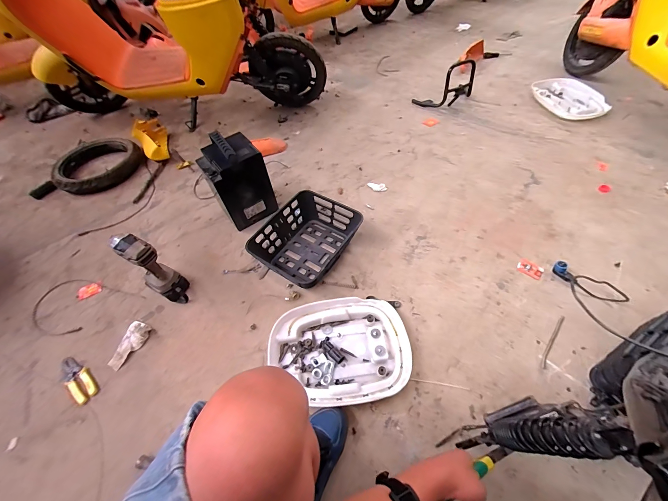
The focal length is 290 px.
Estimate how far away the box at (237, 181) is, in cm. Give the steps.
Edges: (213, 131), (263, 219)
True size: about 36.0 cm
Size in pixels = sqrt((263 - 213)^2 + (219 - 131)^2) = 101 px
Depth = focal length * true size / size in pixels = 290 * 36.0 / 101 = 103.4 cm
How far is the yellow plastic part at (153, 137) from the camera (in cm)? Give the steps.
Edges: (155, 118), (155, 161)
True size: about 20.9 cm
Size in pixels = 161 - 118 = 43 px
Depth = focal length * true size / size in pixels = 290 * 20.9 / 43 = 141.0 cm
